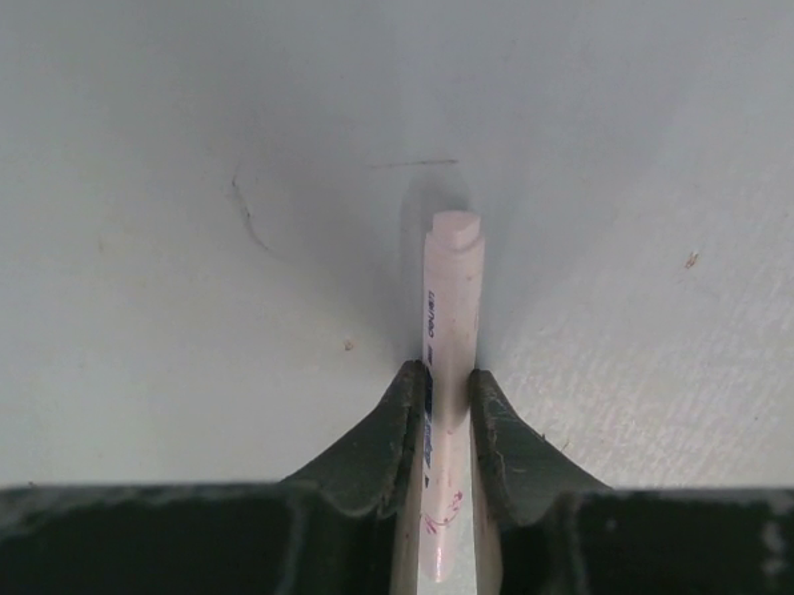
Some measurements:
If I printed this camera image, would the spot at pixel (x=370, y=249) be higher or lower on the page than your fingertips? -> higher
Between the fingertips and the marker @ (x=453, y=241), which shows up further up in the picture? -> the marker @ (x=453, y=241)
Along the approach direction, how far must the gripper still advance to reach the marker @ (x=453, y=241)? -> around 0.009 m
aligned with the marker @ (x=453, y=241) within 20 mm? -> no
